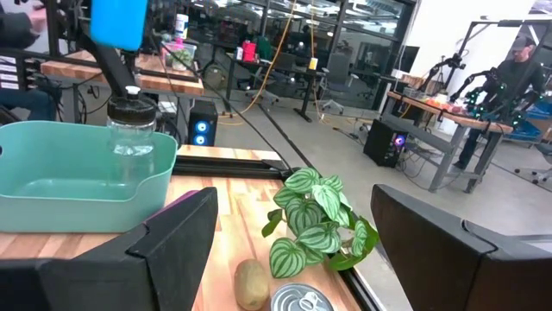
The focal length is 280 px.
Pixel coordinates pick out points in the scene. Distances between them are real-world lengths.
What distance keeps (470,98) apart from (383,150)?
1.027 meters

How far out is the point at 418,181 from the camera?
3153 millimetres

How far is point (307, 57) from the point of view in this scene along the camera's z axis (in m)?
4.491

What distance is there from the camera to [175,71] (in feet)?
5.705

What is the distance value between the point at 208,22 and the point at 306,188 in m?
4.406

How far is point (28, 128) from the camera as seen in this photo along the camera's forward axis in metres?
0.476

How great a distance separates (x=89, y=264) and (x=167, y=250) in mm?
24

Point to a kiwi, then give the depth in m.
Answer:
[251,282], 0.377 m

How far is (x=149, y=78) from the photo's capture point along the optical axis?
149.7 cm

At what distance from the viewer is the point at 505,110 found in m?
2.807

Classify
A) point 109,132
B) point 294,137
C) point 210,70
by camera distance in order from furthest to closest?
point 210,70 > point 294,137 > point 109,132

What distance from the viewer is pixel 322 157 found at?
10.713 feet

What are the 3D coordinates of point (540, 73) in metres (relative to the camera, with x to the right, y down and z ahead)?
(2.645, -0.812, 2.761)

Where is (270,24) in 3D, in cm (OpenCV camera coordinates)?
(-6.1, -204.5, 436.5)

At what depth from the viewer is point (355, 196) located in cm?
253.9

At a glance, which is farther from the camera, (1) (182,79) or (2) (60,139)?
(1) (182,79)

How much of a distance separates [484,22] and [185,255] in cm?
493.8

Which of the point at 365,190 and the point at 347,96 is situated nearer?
the point at 365,190
